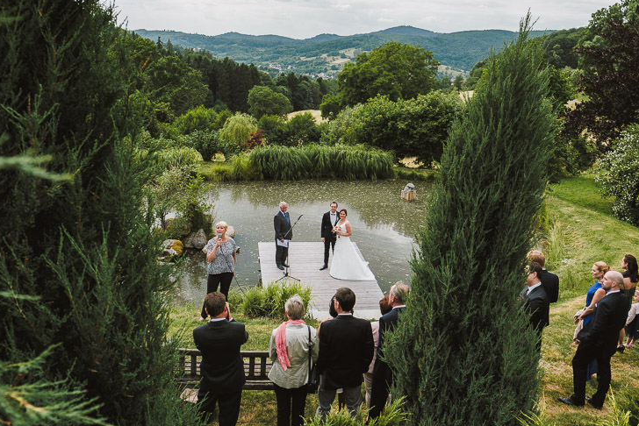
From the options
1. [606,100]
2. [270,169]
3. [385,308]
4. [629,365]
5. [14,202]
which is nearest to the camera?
[14,202]

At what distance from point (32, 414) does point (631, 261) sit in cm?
674

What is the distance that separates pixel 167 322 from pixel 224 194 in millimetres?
16208

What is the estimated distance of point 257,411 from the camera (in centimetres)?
517

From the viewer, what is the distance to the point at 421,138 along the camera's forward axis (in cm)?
2227

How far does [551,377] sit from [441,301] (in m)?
3.71

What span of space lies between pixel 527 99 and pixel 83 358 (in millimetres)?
3343

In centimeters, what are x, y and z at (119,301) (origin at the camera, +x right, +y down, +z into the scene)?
(-94, 41, 209)

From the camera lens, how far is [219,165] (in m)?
21.3

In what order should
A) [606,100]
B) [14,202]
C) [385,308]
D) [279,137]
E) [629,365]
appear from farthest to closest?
[279,137] → [606,100] → [629,365] → [385,308] → [14,202]

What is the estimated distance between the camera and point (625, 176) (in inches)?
490

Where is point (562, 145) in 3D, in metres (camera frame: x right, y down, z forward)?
(8.68, -2.44, 15.12)

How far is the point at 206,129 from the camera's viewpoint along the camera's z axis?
109 ft

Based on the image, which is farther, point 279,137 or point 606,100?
point 279,137

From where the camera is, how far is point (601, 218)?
1349 centimetres

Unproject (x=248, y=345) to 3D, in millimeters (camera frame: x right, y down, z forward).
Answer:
(-1038, 1961, 6536)

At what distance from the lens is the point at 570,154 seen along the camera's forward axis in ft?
54.0

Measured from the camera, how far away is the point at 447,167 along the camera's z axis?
11.4 feet

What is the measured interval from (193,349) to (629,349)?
6.41 meters

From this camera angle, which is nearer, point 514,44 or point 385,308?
point 514,44

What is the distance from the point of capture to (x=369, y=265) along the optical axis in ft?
38.8

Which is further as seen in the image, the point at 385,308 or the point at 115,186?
the point at 385,308

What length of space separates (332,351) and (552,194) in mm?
15675
